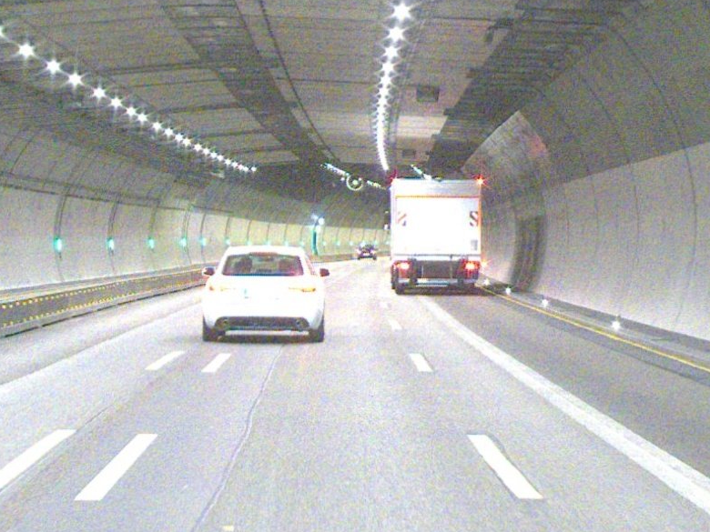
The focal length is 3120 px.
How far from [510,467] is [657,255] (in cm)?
4000

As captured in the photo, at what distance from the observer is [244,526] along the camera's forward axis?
16.6 meters

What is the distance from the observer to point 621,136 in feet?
216

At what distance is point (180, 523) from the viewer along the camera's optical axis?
16745mm

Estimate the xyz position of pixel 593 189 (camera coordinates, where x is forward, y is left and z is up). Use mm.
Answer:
(79390, -6081, 1924)

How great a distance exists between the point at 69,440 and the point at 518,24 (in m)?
29.4

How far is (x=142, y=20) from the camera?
52981 millimetres

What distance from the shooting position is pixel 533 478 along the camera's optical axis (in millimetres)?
19771

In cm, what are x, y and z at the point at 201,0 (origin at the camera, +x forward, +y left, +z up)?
(4932, 242, 417)

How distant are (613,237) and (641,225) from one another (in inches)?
236

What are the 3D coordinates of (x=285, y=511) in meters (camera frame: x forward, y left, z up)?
(17.42, 0.39, -1.36)

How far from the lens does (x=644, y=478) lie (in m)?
20.0

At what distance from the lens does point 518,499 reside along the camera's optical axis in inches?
716

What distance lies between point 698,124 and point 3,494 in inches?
1309

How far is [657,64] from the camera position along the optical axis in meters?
51.7

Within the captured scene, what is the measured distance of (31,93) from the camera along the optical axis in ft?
237
